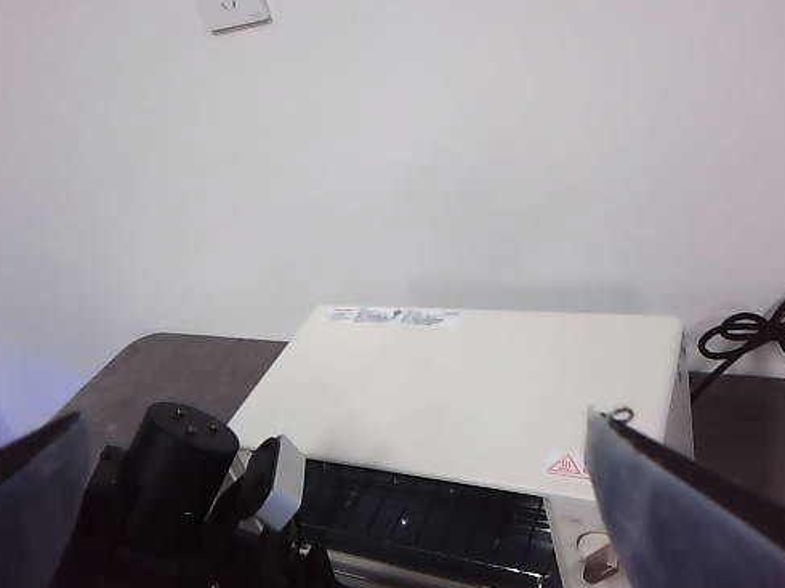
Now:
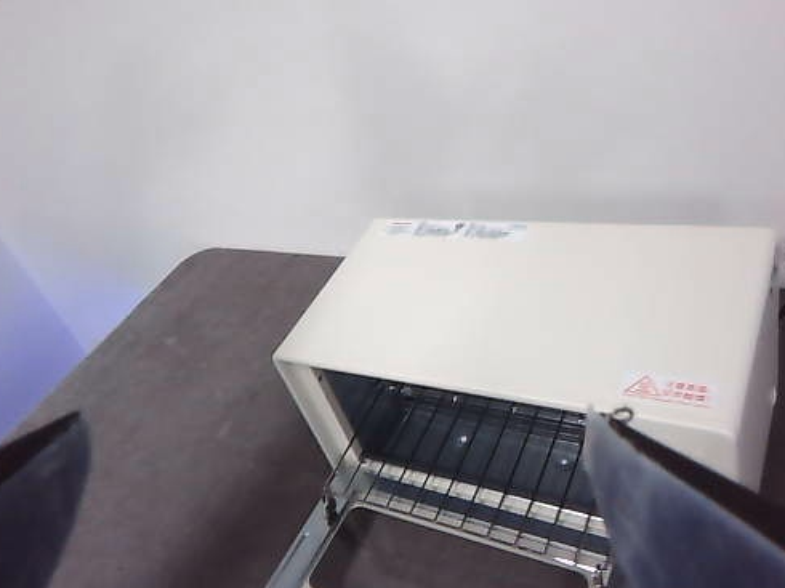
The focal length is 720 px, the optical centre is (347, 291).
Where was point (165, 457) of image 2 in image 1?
hidden
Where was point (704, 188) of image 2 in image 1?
[619, 278]
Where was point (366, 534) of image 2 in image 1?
out of view
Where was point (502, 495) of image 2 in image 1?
[442, 576]
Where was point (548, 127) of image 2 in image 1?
[478, 222]
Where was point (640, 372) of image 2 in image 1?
[562, 451]
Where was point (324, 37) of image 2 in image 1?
[270, 136]
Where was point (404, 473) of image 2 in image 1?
[347, 557]
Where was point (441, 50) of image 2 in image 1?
[379, 151]
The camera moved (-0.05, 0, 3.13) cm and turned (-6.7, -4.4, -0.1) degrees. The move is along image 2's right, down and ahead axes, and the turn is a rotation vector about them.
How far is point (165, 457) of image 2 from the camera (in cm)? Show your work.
Same point in image 1: hidden, so can't triangulate
Estimated depth ~ 86.6 cm
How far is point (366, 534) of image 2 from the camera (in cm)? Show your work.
Same point in image 1: out of view, so can't triangulate
Estimated depth ~ 69.6 cm
